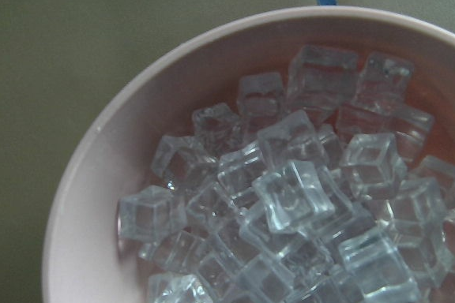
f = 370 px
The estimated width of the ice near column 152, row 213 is 30 mm.
